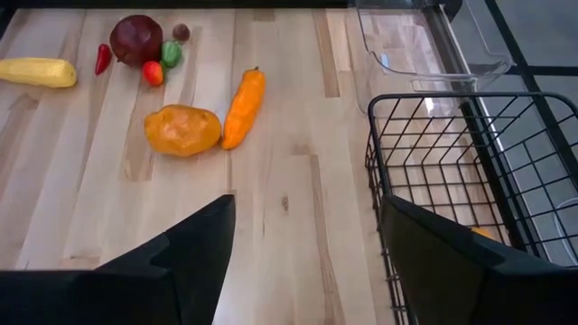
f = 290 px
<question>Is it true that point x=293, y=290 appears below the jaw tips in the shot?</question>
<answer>yes</answer>
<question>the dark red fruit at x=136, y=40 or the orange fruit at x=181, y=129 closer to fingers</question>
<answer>the orange fruit</answer>
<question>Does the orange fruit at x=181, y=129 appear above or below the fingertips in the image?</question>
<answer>above</answer>
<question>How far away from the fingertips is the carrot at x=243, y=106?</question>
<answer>roughly 30.8 cm</answer>
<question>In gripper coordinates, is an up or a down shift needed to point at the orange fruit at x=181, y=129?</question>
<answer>down</answer>
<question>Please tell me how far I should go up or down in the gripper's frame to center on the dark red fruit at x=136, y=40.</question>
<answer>up: 7.1 cm</answer>
